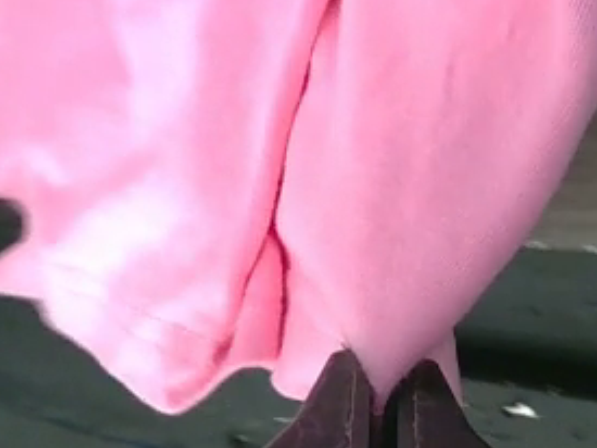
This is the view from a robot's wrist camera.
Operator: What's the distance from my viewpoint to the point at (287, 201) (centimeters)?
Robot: 19.8 cm.
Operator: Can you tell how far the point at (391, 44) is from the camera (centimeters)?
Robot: 17.9 cm.
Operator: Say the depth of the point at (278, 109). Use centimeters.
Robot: 20.4 cm.
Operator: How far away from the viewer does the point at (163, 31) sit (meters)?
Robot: 0.228 m.
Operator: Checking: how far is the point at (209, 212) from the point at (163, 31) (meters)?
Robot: 0.050 m.
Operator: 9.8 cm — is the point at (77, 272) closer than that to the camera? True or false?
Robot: False.
